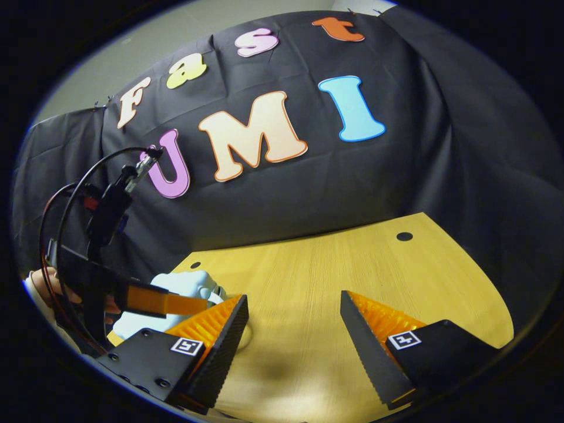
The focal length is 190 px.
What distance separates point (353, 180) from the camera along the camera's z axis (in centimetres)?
63.1

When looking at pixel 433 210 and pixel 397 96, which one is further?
pixel 433 210

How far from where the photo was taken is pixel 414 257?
40.9cm

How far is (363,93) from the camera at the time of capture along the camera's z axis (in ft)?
1.710

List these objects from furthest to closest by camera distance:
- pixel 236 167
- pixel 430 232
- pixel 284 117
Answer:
pixel 236 167
pixel 284 117
pixel 430 232

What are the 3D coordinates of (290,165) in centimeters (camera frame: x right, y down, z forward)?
(2.9, -18.3, 64.9)

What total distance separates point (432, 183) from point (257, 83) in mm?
843

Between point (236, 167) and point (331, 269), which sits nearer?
point (331, 269)

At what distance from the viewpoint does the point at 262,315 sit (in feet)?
1.330

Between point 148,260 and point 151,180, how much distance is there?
0.556 m

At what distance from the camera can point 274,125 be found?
24.26 inches

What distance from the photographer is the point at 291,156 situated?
2.097ft

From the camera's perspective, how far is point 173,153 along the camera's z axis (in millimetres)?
662

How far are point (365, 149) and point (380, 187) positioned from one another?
168mm

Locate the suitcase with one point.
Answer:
(183, 286)

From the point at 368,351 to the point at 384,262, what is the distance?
0.455 metres

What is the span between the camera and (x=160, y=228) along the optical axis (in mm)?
845

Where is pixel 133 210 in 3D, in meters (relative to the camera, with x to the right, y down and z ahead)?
(-0.834, -0.017, 0.813)
